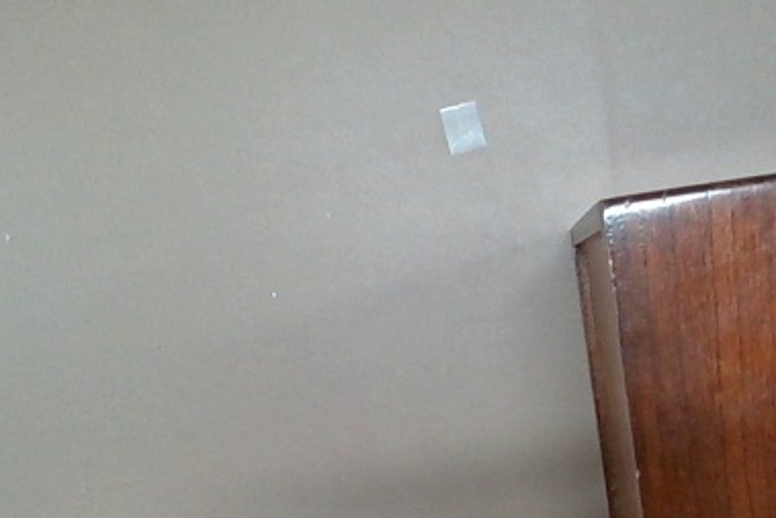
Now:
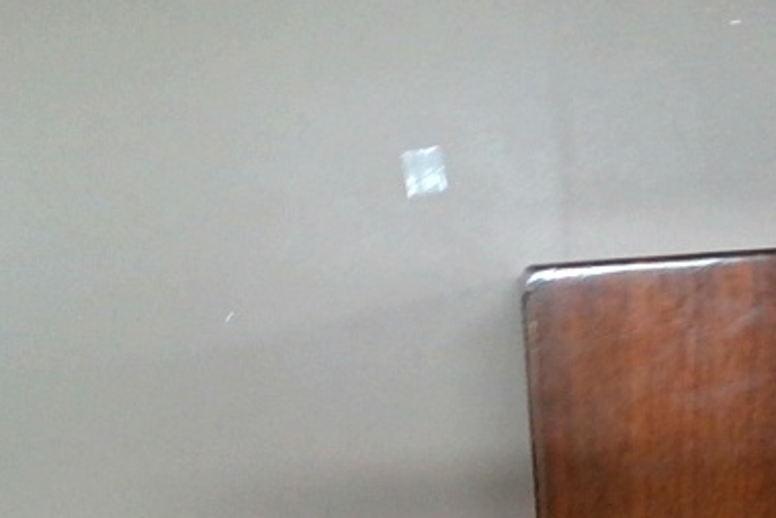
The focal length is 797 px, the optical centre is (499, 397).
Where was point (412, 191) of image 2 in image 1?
[453, 148]
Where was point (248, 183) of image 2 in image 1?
[283, 154]
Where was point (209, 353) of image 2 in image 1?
[257, 333]
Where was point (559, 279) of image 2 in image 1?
[635, 212]
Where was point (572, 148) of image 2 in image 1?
[616, 90]
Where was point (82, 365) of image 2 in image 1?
[129, 356]
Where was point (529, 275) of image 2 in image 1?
[599, 213]
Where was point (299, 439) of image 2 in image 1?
[355, 415]
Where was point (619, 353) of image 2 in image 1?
[704, 285]
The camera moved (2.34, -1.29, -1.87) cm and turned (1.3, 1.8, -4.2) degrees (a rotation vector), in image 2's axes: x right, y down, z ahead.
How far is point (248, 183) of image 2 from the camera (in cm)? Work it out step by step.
Same point in image 1: (283, 154)
Lens distortion: small
Without the rotation = (283, 154) rotated by (-1.3, -1.8, 4.2) degrees = (275, 156)
Disparity in x = 275 - 248 = 27 px
Pixels from centre = 275 - 499 = -224 px
Depth = (focal length * move right - pixels from centre * move ahead) / disparity = (797 * 2.34 - (-224) * (-1.87)) / 27 = (1864.98 - 418.88) / 27 = 1446.1 / 27 = 53.6 cm
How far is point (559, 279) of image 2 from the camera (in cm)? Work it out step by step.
Same point in image 1: (635, 212)
Lens distortion: small
Without the rotation = (635, 212) rotated by (-1.3, -1.8, 4.2) degrees = (621, 241)
Disparity in x = 621 - 559 = 62 px
Pixels from centre = 621 - 499 = 122 px
Depth = (focal length * move right - pixels from centre * move ahead) / disparity = (797 * 2.34 - 122 * (-1.87)) / 62 = (1864.98 - (-228.14)) / 62 = 2093.12 / 62 = 33.8 cm
